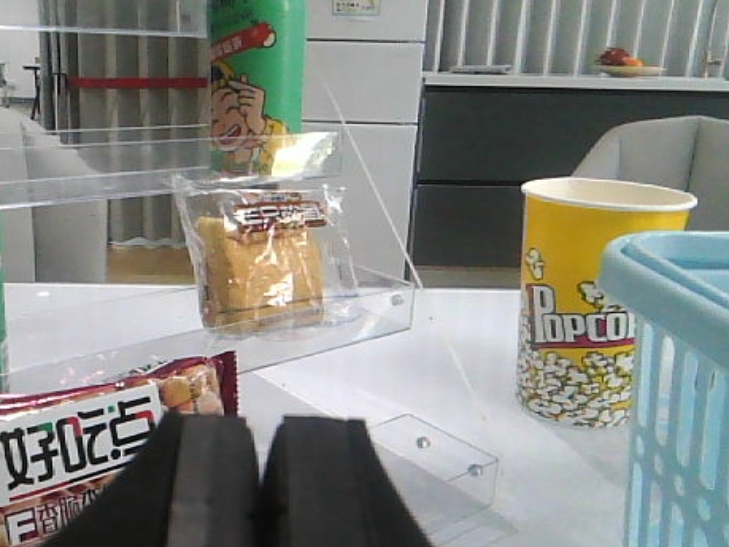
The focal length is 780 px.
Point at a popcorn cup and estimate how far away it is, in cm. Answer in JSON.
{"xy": [582, 299], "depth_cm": 57.1}
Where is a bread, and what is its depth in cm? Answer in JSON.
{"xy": [261, 258], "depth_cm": 46.5}
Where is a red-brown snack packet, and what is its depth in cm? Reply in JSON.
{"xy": [75, 457], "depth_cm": 34.1}
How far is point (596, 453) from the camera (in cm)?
56.8
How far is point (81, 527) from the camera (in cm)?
8.2
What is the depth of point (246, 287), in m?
0.458
